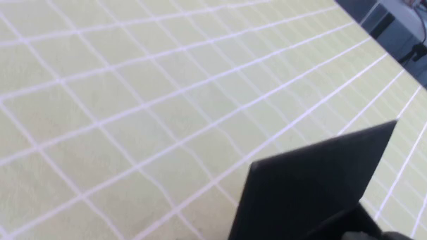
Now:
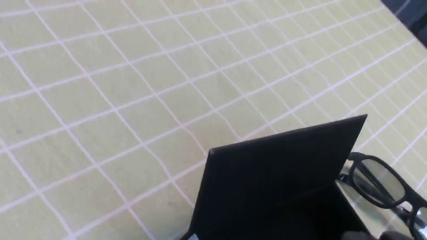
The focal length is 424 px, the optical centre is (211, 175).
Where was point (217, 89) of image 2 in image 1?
[212, 101]
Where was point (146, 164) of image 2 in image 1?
[143, 192]
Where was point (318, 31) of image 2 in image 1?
[301, 41]
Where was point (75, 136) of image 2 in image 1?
[52, 159]
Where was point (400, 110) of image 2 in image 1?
hidden
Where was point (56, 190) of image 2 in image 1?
[31, 233]
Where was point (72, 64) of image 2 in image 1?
[41, 68]
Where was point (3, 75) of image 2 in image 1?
out of view
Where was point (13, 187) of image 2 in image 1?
out of view
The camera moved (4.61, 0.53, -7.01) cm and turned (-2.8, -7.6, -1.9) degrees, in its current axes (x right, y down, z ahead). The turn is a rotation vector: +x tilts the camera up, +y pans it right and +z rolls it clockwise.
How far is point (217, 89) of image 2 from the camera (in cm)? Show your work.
Match in image 1: (212, 101)
Lens distortion: small
Corrected for the turn = (212, 101) rotated by (2.8, 7.6, 1.9) degrees = (272, 80)
Shift in x = 272 - 217 = 55 px
Pixels from centre = 272 - 211 = 61 px
Depth = (focal length · move right - pixels from centre · move ahead) / shift = (424 · 4.61 - 61 · (-7.01)) / 55 = (1954.64 - (-427.61)) / 55 = 2382.25 / 55 = 43.3 cm
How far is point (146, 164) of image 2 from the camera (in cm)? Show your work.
Match in image 1: (143, 192)
Lens distortion: small
Corrected for the turn = (143, 192) rotated by (2.8, 7.6, 1.9) degrees = (200, 170)
Shift in x = 200 - 146 = 54 px
Pixels from centre = 200 - 211 = -11 px
Depth = (focal length · move right - pixels from centre · move ahead) / shift = (424 · 4.61 - (-11) · (-7.01)) / 54 = (1954.64 - 77.11) / 54 = 1877.53 / 54 = 34.8 cm
